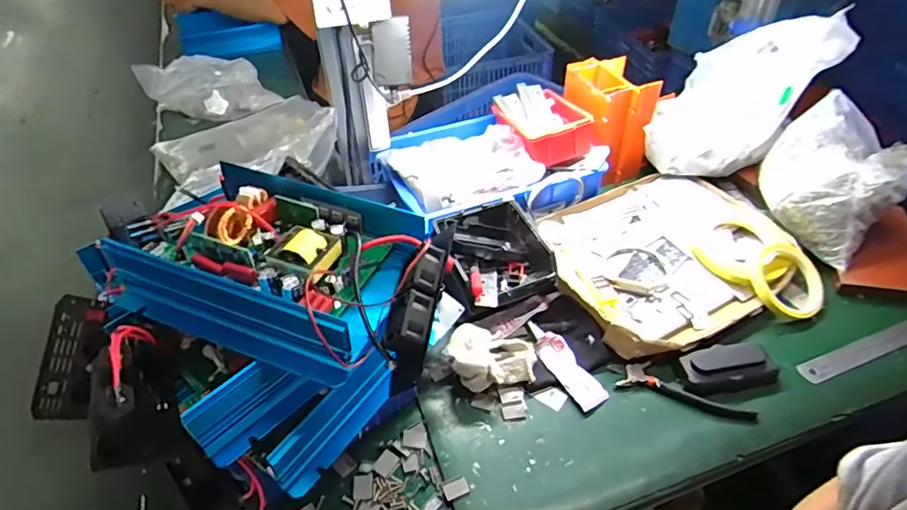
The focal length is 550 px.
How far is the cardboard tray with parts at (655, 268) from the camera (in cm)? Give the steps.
Opposite edges: (577, 302), (776, 224)
Physical size ≈ 28.6 cm
Size in the image = √((776 - 577)² + (302 - 224)²) = 214 px
Distance from the camera = focal length · physical size / size in the image = 550 · 28.6 / 214 = 73.5 cm
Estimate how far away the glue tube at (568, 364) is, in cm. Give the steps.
Opposite edges: (529, 321), (598, 406)
Physical size ≈ 12.6 cm
Size in the image = √((598 - 529)² + (406 - 321)²) = 109 px
Distance from the camera = focal length · physical size / size in the image = 550 · 12.6 / 109 = 63.6 cm
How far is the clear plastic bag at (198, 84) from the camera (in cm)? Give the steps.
Opposite edges: (140, 85), (282, 97)
Physical size ≈ 28.6 cm
Size in the image = √((282 - 140)² + (97 - 85)²) = 143 px
Distance from the camera = focal length · physical size / size in the image = 550 · 28.6 / 143 = 110.0 cm
